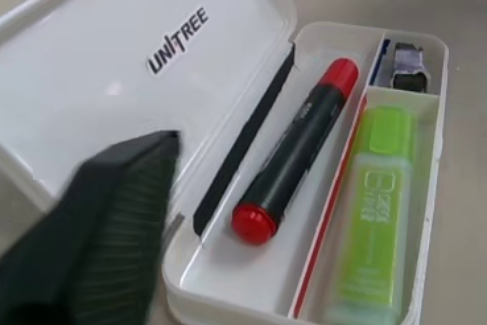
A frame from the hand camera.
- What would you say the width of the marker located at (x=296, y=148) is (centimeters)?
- 1.8 centimeters
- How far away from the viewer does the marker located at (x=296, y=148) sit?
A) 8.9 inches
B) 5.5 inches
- A)
